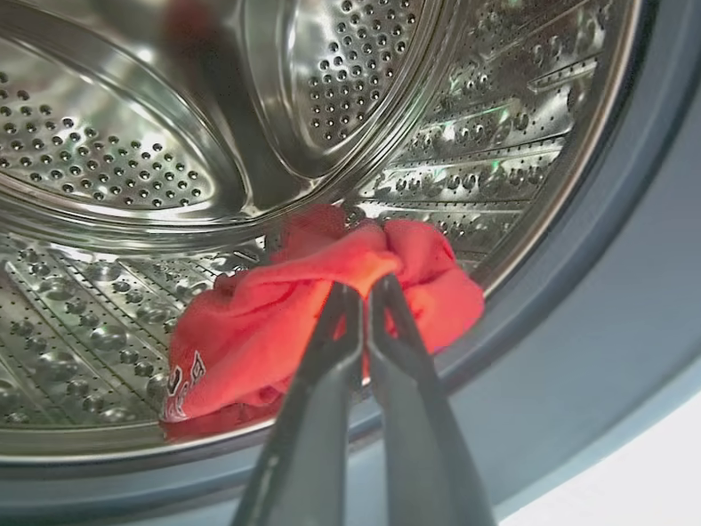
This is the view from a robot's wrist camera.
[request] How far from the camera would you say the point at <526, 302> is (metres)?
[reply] I'd say 0.211 metres.
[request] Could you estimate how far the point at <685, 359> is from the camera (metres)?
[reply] I'd estimate 0.146 metres.
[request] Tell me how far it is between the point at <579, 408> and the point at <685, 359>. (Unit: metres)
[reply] 0.048 metres
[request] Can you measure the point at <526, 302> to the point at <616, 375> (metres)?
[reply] Just about 0.053 metres.
